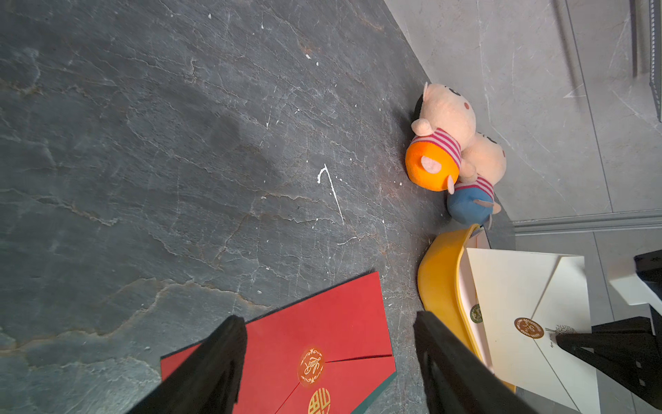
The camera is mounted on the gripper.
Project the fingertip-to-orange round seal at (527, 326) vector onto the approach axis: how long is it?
Approx. 13.2 centimeters
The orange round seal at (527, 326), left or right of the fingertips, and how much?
Right 25.3 centimeters
